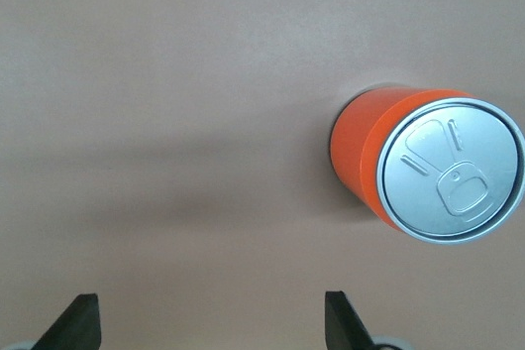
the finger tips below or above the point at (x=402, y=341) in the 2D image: Above
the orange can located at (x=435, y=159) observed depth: 41 centimeters
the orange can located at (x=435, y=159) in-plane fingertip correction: Right 23 centimeters / up 3 centimeters
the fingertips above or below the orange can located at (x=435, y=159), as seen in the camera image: Below
